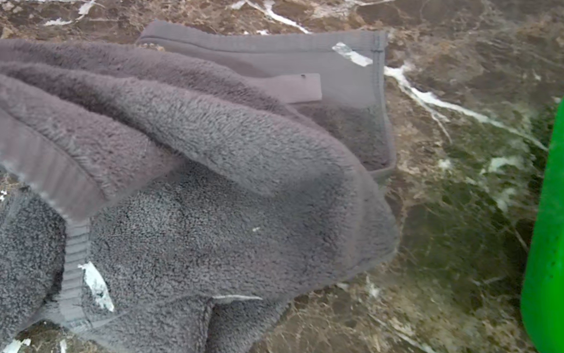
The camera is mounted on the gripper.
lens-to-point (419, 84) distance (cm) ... 33.1
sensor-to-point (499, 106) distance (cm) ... 32.9
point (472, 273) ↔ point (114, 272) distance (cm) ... 23.6
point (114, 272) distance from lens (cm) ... 20.3
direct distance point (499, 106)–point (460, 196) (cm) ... 8.0
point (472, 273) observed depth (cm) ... 27.8
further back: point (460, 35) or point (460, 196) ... point (460, 35)
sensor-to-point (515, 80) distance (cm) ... 33.9
